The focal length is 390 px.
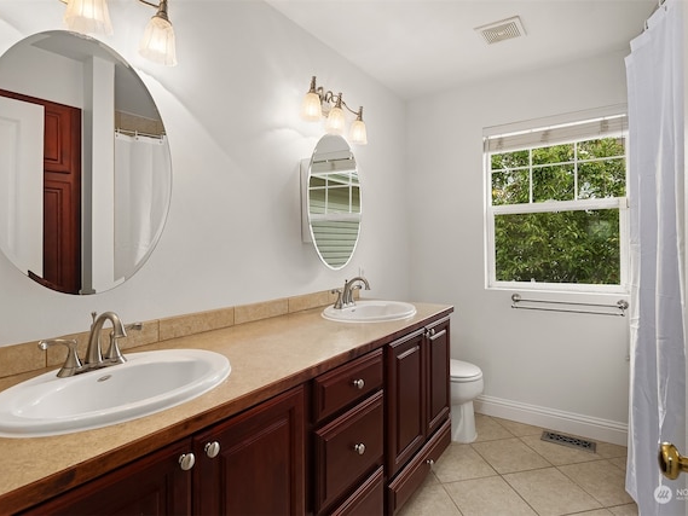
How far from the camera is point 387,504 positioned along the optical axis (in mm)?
1666

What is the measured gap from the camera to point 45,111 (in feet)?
3.92

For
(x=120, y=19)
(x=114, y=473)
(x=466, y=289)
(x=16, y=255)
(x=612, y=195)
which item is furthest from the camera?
(x=466, y=289)

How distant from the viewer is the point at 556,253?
2720 mm

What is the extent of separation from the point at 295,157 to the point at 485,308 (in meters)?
1.80

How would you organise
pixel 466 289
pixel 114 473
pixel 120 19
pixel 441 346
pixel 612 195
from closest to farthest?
1. pixel 114 473
2. pixel 120 19
3. pixel 441 346
4. pixel 612 195
5. pixel 466 289

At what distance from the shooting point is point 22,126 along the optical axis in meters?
1.15

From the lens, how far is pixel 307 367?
46.5 inches

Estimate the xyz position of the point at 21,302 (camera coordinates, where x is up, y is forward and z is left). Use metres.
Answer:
(-0.13, 1.16, 0.94)

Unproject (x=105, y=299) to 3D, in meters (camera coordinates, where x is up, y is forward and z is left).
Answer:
(-0.14, 1.34, 0.81)

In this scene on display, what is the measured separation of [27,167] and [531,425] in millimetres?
3081

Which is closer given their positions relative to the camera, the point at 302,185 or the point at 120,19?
the point at 120,19

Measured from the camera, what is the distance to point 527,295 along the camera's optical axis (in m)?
2.72

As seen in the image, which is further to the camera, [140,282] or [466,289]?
[466,289]

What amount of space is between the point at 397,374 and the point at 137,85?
1.52 meters

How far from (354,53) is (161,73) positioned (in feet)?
4.51

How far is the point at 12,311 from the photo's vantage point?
44.8 inches

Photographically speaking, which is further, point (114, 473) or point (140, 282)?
point (140, 282)

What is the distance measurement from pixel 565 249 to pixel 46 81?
293 cm

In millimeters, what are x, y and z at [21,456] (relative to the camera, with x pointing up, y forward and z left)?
(-350, 701, 568)

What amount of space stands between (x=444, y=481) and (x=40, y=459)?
1949 millimetres

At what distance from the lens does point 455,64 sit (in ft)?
8.55

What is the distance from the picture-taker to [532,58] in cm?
251
